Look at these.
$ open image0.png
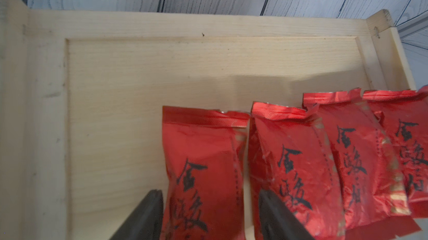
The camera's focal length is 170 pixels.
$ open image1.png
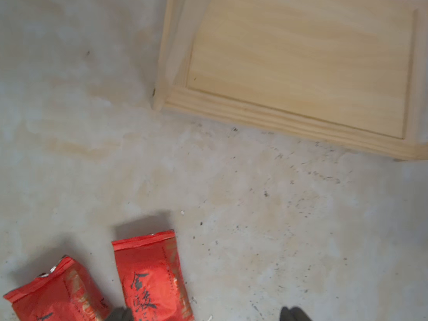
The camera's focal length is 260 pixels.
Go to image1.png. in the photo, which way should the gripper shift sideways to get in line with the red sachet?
left
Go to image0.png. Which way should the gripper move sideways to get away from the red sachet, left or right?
left
